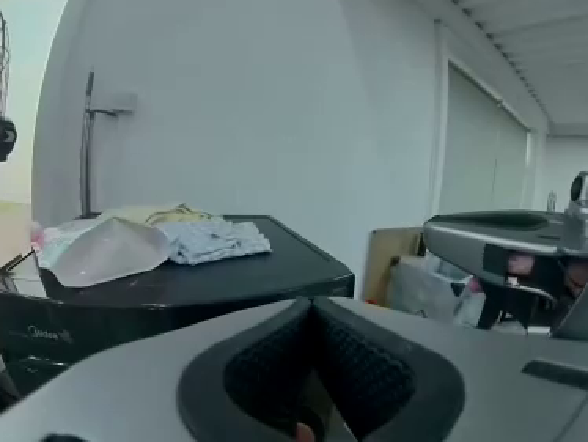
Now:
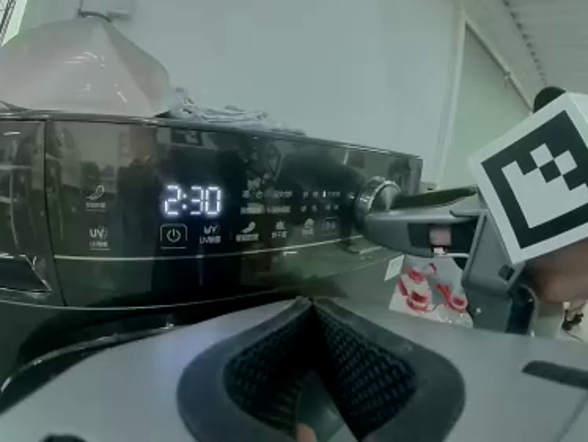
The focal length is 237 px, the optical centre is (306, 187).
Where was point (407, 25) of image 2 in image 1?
[388, 79]
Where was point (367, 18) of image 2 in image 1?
[347, 80]
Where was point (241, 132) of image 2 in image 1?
[210, 300]
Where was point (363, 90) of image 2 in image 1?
[348, 149]
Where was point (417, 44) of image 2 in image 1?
[399, 95]
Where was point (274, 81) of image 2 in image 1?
[263, 154]
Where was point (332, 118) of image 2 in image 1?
[319, 179]
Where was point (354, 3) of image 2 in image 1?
[334, 69]
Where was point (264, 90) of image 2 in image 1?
[255, 163]
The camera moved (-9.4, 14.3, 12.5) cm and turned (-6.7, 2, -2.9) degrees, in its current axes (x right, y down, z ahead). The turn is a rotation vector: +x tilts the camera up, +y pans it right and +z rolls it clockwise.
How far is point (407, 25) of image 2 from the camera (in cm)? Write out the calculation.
Same point in image 1: (388, 79)
Lens distortion: too large to triangulate
Estimated depth ≈ 120.9 cm
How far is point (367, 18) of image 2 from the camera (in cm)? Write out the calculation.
Same point in image 1: (347, 80)
Lens distortion: too large to triangulate
Estimated depth ≈ 104.4 cm
